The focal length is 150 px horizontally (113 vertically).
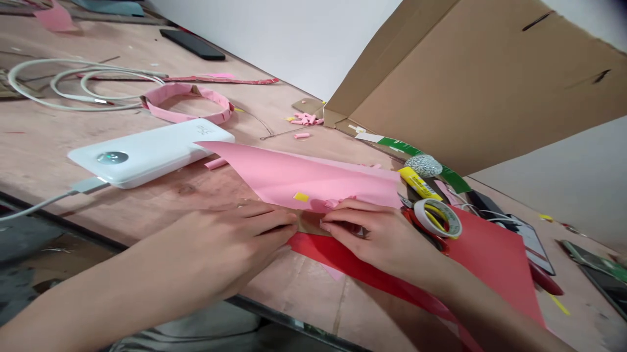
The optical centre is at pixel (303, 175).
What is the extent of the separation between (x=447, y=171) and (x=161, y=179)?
63.6 centimetres

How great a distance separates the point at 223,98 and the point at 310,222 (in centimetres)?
32.6

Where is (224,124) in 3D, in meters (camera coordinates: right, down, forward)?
(-0.144, -0.124, 0.282)

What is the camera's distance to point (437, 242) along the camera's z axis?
278 mm

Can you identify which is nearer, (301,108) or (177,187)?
(177,187)

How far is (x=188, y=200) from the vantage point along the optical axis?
0.182 meters

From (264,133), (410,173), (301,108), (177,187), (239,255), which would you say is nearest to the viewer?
(239,255)

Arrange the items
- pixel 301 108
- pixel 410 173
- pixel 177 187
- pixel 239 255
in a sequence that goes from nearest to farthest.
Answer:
pixel 239 255 < pixel 177 187 < pixel 410 173 < pixel 301 108

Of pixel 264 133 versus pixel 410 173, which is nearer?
pixel 264 133

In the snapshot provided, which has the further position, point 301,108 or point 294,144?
point 301,108

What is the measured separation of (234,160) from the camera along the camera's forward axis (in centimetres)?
22.3

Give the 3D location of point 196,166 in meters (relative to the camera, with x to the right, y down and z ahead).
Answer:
(-0.146, -0.015, 0.212)

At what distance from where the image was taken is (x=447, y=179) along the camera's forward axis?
0.452 metres

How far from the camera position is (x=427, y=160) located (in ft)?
1.198

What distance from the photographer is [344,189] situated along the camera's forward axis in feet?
0.866

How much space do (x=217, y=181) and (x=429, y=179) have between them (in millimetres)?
521

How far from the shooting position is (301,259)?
186mm

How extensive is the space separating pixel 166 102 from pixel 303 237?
0.365 meters

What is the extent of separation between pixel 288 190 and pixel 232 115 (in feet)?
0.740

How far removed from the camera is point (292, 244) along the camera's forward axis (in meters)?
0.195

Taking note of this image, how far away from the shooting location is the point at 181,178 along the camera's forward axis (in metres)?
0.196

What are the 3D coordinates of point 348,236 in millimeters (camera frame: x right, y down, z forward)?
(54, 97, 183)

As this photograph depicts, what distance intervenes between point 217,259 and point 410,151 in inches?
20.88
